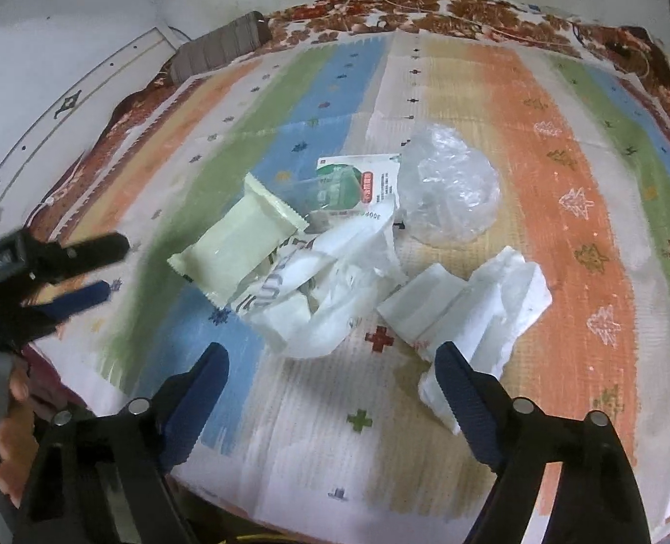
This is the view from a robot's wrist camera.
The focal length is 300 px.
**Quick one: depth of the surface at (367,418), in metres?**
0.180 metres

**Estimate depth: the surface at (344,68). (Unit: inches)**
19.4 inches

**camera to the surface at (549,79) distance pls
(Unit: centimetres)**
36.5 centimetres

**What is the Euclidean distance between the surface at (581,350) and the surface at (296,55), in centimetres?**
80.0 centimetres

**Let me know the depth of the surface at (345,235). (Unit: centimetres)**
15.7 centimetres

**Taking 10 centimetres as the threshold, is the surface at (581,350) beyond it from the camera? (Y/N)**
Y

